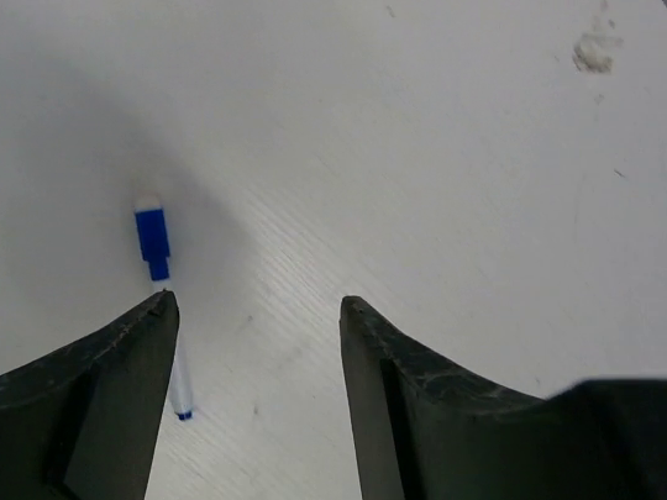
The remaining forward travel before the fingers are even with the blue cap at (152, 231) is 6.5 cm.
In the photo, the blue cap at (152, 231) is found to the left of the gripper.
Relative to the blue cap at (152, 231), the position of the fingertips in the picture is lower.
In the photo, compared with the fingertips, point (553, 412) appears lower.
